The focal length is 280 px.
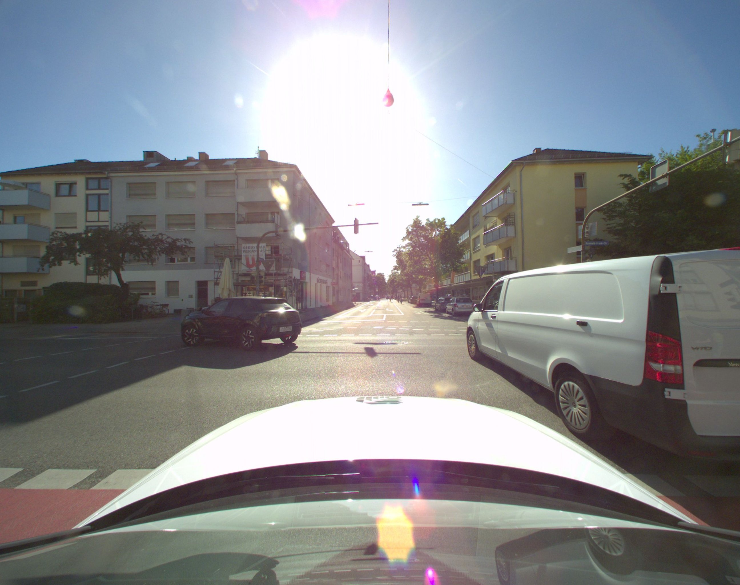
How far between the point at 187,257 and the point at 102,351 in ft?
59.4

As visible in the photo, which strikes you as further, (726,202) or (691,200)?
(691,200)

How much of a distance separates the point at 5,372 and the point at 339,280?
131ft

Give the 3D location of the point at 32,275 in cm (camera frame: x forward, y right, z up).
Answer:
(2406, -2982, 135)

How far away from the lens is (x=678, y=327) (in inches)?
76.1

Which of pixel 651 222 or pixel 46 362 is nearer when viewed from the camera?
pixel 46 362

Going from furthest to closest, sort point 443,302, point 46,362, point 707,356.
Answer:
point 443,302 → point 46,362 → point 707,356

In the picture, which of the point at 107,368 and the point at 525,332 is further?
the point at 107,368

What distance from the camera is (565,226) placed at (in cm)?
2224

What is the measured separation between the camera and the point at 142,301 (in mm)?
23447

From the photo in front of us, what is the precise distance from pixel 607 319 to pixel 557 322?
26.5 inches

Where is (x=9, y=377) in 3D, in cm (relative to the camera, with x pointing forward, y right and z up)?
(556, -734, -172)

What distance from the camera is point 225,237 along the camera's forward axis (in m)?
23.3

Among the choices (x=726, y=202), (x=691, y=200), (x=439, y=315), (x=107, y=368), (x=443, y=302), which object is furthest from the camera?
(x=443, y=302)

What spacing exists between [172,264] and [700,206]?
3565 centimetres

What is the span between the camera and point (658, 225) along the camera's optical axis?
15916 mm

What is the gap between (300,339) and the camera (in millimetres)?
8908

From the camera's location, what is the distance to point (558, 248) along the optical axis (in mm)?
22241

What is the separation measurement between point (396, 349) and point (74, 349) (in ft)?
32.4

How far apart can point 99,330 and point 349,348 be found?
1399 cm

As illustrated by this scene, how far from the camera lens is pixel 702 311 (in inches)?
76.6

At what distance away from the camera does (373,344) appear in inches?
328

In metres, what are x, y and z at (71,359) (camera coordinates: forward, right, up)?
(6.90, -7.58, -1.69)
